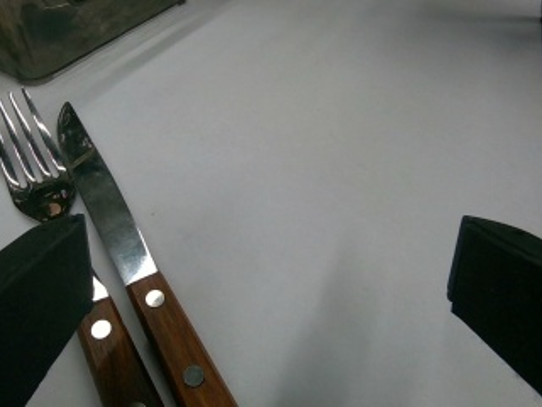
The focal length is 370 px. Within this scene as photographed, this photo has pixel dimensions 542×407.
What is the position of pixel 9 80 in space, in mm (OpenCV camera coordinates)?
(-140, -66, 184)

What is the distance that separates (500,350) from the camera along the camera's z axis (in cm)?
7.6

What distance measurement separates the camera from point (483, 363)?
0.137 meters

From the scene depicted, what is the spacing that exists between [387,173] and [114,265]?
0.137m

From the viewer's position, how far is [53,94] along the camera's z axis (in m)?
0.184

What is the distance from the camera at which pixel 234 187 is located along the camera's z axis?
0.547 feet

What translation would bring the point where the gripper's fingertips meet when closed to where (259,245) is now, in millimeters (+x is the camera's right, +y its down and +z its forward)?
(-4, 9, 36)

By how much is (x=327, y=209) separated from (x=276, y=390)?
0.265 feet

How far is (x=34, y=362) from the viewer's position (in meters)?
0.061

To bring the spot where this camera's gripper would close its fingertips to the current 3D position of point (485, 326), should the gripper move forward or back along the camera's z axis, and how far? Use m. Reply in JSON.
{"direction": "back", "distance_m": 0.035}

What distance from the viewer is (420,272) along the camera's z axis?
157 mm

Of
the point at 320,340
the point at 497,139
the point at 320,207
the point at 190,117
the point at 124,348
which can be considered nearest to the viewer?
the point at 124,348

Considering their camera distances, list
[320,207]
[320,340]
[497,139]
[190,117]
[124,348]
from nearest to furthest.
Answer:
[124,348] < [320,340] < [320,207] < [190,117] < [497,139]

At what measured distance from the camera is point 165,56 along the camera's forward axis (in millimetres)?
224

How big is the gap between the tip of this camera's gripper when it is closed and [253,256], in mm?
35

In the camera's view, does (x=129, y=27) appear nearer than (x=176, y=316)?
No

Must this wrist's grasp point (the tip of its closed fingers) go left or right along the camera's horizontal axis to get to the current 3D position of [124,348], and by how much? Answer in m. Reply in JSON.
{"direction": "left", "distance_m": 0.042}

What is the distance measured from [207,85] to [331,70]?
0.086 m

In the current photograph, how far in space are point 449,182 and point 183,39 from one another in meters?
0.184

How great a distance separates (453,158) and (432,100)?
0.177ft

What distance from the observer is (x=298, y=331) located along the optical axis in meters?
0.130

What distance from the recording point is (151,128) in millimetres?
181

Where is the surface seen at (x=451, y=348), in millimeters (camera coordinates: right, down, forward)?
(65, 52, 138)

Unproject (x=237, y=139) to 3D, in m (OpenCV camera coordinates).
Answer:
(-0.017, -0.032, 0.187)

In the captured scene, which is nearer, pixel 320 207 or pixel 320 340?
pixel 320 340

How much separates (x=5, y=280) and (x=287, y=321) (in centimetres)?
9.6

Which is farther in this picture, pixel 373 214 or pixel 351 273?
pixel 373 214
